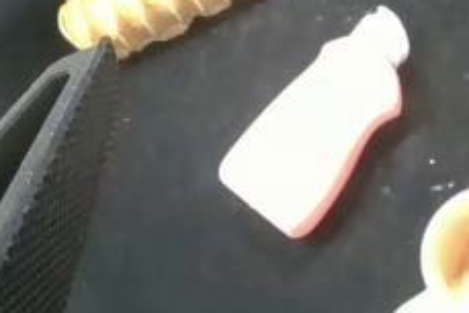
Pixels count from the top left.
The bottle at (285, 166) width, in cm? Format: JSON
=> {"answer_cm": 4.7}
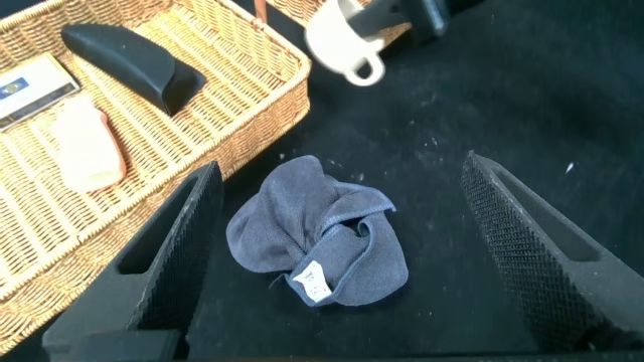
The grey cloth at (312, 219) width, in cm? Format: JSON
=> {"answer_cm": 14.9}
